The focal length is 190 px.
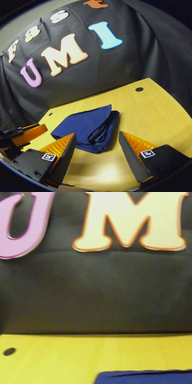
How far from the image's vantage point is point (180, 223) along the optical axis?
1.557 ft

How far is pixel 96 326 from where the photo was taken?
59.4cm

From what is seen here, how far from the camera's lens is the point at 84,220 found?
0.526 meters

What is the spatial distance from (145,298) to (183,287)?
122 millimetres

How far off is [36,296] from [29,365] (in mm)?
240

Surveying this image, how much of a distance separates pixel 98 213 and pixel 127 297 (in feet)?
0.993

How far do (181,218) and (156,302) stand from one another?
0.306m

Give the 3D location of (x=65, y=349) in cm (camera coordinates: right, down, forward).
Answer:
(-11.0, 21.0, 56.0)

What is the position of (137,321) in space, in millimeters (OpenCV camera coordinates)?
(132, 119, 564)

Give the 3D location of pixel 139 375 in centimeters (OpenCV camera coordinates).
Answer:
(9.0, 23.0, 37.7)

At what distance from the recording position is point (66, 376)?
0.422 metres

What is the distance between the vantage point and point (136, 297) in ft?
1.791

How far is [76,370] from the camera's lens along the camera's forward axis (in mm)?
444

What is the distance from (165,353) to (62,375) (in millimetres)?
304

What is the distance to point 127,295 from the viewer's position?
0.549 meters

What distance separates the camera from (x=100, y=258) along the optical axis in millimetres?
536

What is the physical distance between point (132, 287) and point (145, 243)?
15.0 cm

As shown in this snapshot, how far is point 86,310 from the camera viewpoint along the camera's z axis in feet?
1.916

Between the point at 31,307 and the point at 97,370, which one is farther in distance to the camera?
the point at 31,307
